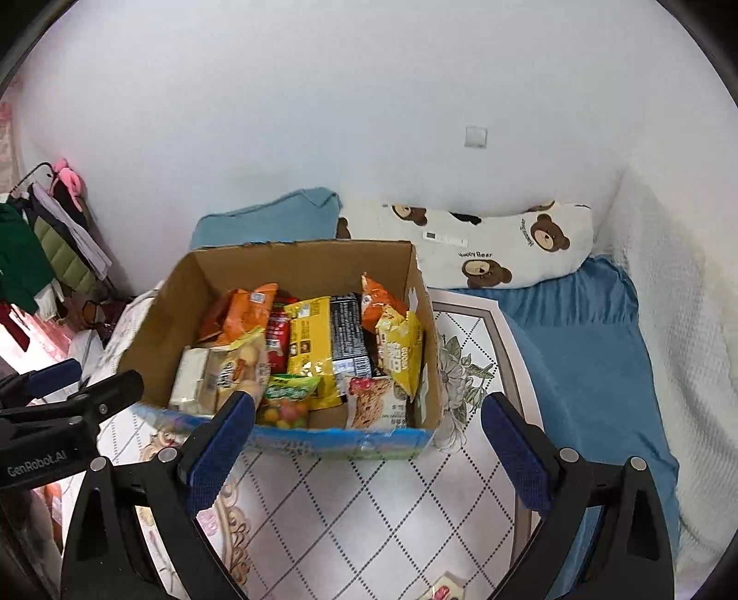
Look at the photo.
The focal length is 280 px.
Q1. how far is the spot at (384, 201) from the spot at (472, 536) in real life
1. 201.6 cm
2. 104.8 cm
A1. 2

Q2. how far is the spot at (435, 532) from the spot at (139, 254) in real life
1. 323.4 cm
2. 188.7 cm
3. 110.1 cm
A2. 2

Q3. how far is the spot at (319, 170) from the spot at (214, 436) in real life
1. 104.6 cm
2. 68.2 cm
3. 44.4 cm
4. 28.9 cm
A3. 1

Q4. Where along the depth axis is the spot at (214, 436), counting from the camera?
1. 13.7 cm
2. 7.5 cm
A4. 2

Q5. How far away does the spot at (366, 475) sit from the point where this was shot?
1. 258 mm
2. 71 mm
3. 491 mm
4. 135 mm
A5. 1

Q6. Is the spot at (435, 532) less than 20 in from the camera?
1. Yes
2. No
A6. 1

